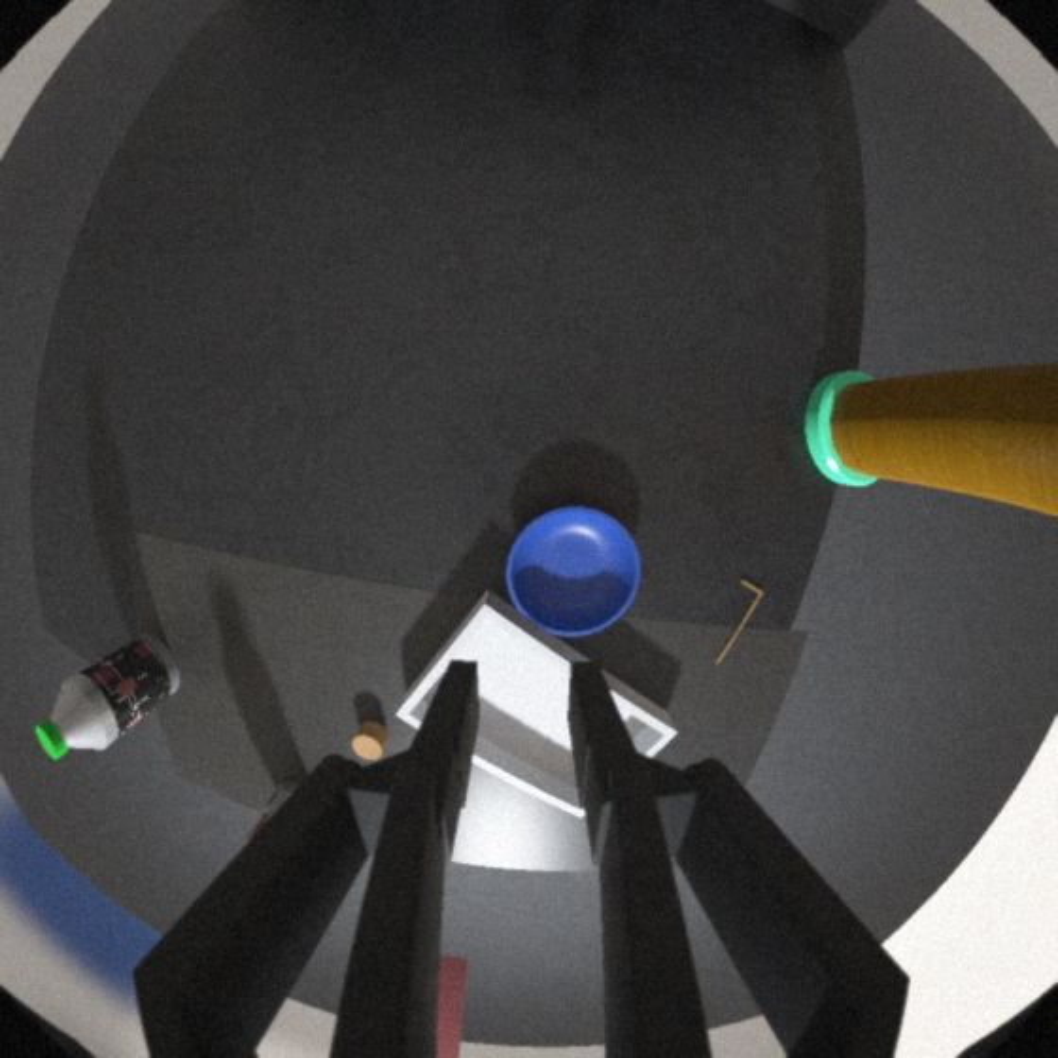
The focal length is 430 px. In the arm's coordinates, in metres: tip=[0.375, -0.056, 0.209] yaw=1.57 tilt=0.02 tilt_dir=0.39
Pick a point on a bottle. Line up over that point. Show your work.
Bottle: pixel (110, 696)
Going straight down, the gripper lands at: (523, 552)
Gap right in the image ≈ -0.341 m
Gap up in the image ≈ -0.114 m
Image right, in the arm's axes = (cos(yaw), sin(yaw)) = (cos(1.57), sin(1.57)) = (0.001, 1.000)
Image up, in the arm's axes = (-sin(yaw), cos(yaw)) = (-1.000, 0.001)
Move = gap right × image right + gap up × image up = -0.341 × (0.001, 1.000) + (-0.114) × (-1.000, 0.001) = (0.114, -0.341) m
New position = tip + move = (0.375, -0.056) + (0.114, -0.341) = (0.489, -0.397) m
Distance to move = √(0.114² + (-0.341)²) = 0.360 m
Lined up before moving (within 0.02 m)? 0.360 ≥ 0.02, so no
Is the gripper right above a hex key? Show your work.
Hex key: pixel (743, 618)
Going straight down, the gripper lands at: (523, 552)
Gap right in the image ≈ 0.171 m
Gap up in the image ≈ -0.055 m
Image right, in the arm's axes = (cos(yaw), sin(yaw)) = (cos(1.57), sin(1.57)) = (0.001, 1.000)
Image up, in the arm's axes = (-sin(yaw), cos(yaw)) = (-1.000, 0.001)
Move = gap right × image right + gap up × image up = 0.171 × (0.001, 1.000) + (-0.055) × (-1.000, 0.001) = (0.055, 0.171) m
New position = tip + move = (0.375, -0.056) + (0.055, 0.171) = (0.430, 0.115) m
Distance to move = √(0.055² + 0.171²) = 0.180 m
Lined up (within 0.02 m)? 0.180 ≥ 0.02, so no
